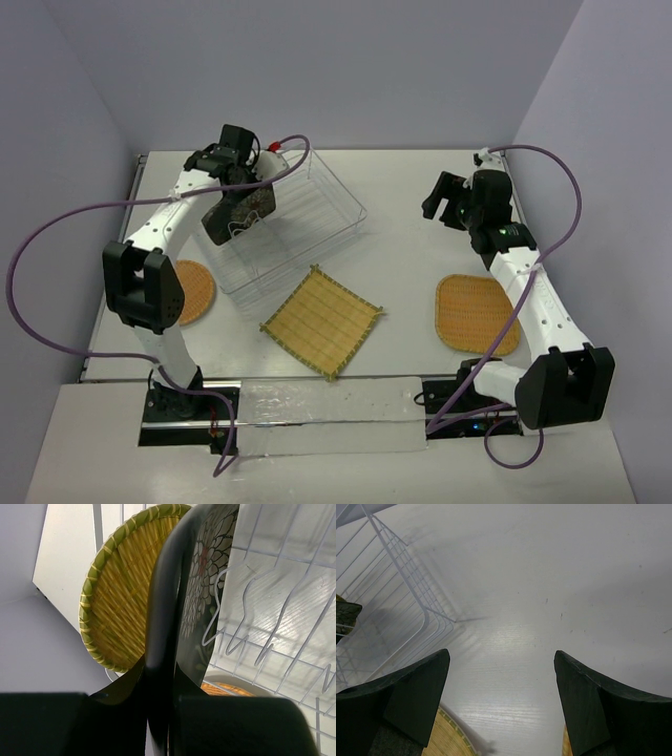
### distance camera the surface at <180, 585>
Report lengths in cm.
8.7 cm

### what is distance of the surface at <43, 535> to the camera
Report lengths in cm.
39.1 cm

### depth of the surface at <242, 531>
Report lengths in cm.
22.9 cm

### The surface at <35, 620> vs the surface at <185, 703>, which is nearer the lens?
The surface at <185, 703>

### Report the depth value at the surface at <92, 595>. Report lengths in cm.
15.8 cm

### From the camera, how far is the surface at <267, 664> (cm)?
29.0 cm

